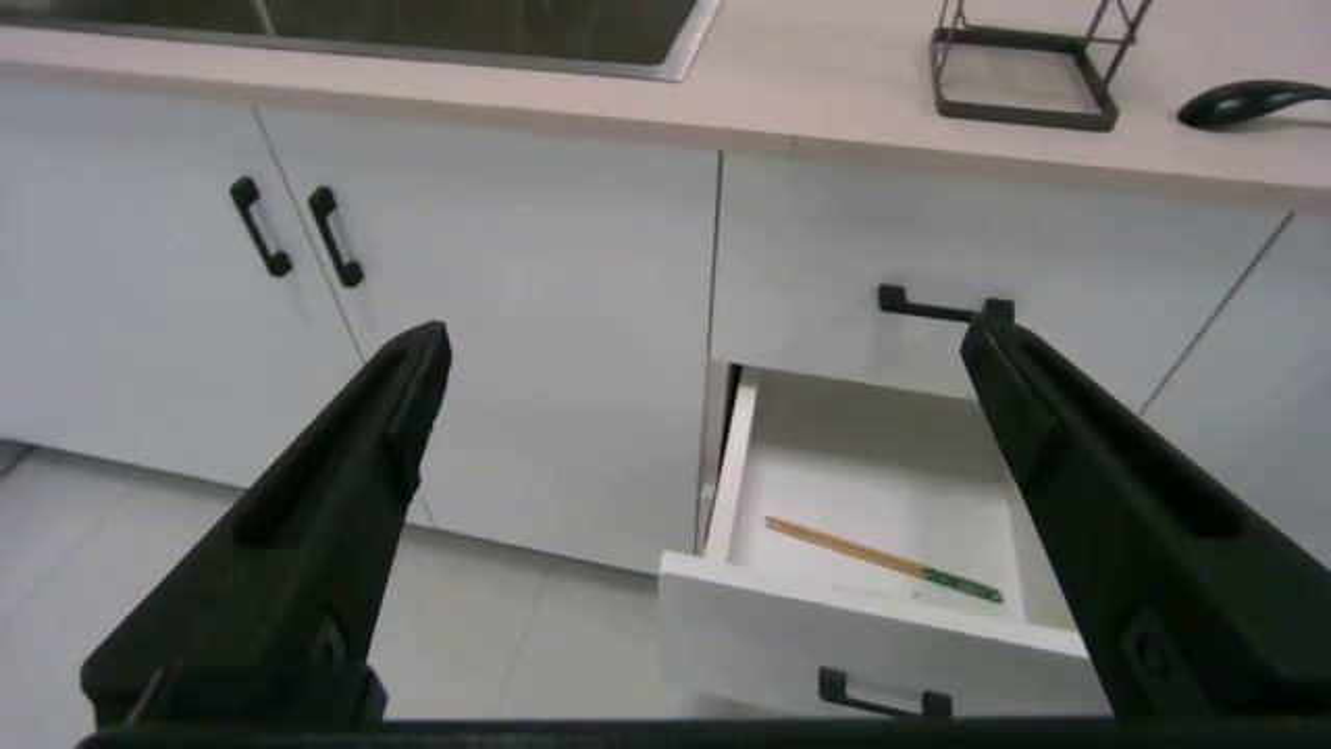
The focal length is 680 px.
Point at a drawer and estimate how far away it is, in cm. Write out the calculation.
Position in the image: (1115, 267)
Opposite edges: (718, 260), (1208, 314)
Apparent size = √((1208 − 718)² + (314 − 260)²) = 493 px
Real size ≈ 37.6 cm
Distance = focal length × real size ÷ apparent size = 680 × 37.6 ÷ 493 = 51.9 cm
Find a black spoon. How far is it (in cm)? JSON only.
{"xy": [1236, 102], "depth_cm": 46.4}
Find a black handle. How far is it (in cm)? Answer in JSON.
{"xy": [321, 198], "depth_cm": 60.1}
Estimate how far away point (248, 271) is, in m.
0.707
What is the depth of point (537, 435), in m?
0.793
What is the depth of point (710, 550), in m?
0.558
